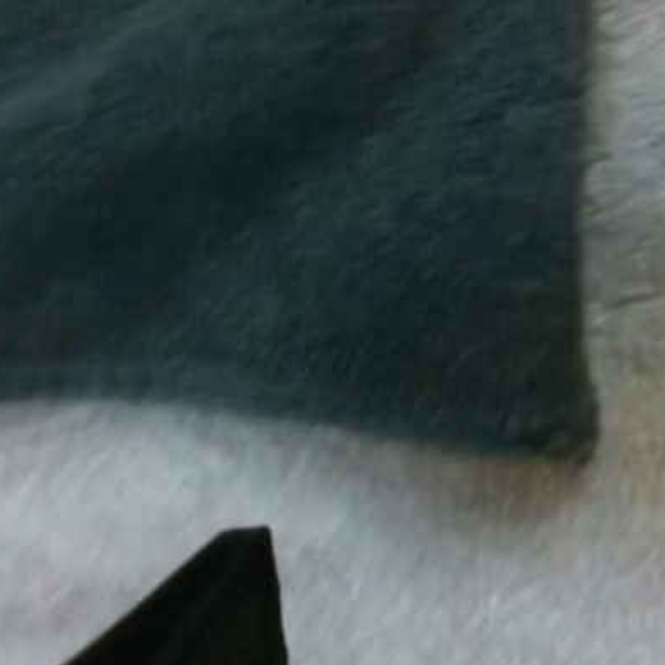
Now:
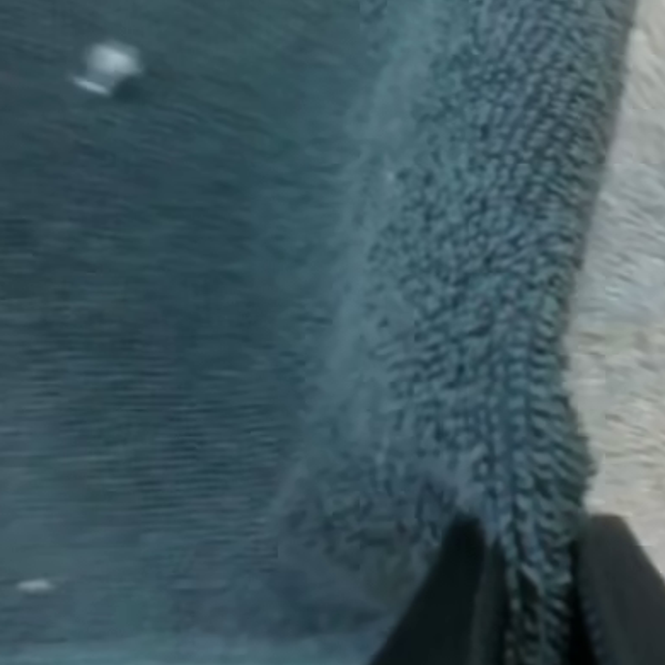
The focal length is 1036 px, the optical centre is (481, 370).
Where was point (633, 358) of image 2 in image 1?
out of view
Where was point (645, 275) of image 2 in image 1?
out of view
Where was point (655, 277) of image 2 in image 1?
out of view
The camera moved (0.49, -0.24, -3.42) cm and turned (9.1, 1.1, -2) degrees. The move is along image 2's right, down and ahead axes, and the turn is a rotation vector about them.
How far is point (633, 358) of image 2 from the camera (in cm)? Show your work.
Same point in image 1: out of view, so can't triangulate
Depth ≈ 19.9 cm
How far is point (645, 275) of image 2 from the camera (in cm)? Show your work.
Same point in image 1: out of view, so can't triangulate
Depth ≈ 19.9 cm
